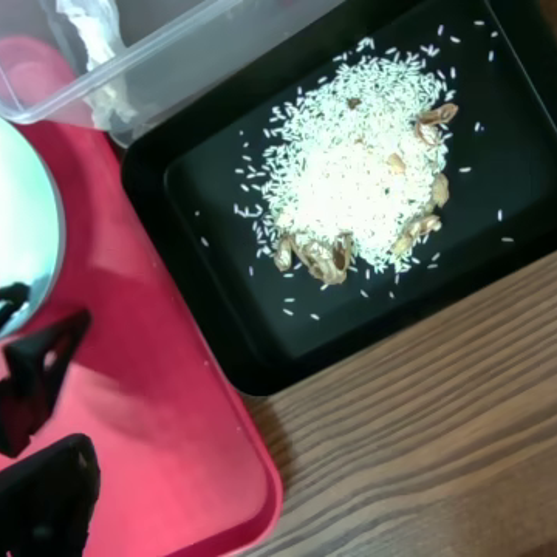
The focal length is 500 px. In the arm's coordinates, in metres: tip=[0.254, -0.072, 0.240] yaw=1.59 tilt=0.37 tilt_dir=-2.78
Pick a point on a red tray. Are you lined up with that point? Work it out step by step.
Red tray: at (192, 489)
Spot straight below the gripper: (386, 300)
Gap right in the image ~ -0.146 m
Gap up in the image ~ -0.148 m
Image right, in the arm's axes = (cos(yaw), sin(yaw)) = (cos(1.59), sin(1.59)) = (-0.019, 1.000)
Image up, in the arm's axes = (-sin(yaw), cos(yaw)) = (-1.000, -0.019)
Move = gap right * image right + gap up * image up = -0.146 * (-0.019, 1.000) + (-0.148) * (-1.000, -0.019) = (0.151, -0.143) m
New position = tip + move = (0.254, -0.072) + (0.151, -0.143) = (0.405, -0.215) m
Length of the move = sqrt(0.151**2 + (-0.143)**2) = 0.208 m
Lined up (within 0.02 m)? 0.208 >= 0.02, so no
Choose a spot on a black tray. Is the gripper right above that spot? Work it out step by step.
Black tray: at (550, 172)
Spot straight below the gripper: (386, 300)
Gap right in the image ~ 0.103 m
Gap up in the image ~ 0.085 m
Image right, in the arm's axes = (cos(yaw), sin(yaw)) = (cos(1.59), sin(1.59)) = (-0.019, 1.000)
Image up, in the arm's axes = (-sin(yaw), cos(yaw)) = (-1.000, -0.019)
Move = gap right * image right + gap up * image up = 0.103 * (-0.019, 1.000) + 0.085 * (-1.000, -0.019) = (-0.087, 0.101) m
New position = tip + move = (0.254, -0.072) + (-0.087, 0.101) = (0.167, 0.029) m
Length of the move = sqrt((-0.087)**2 + 0.101**2) = 0.133 m
Lined up (within 0.02 m)? 0.133 >= 0.02, so no
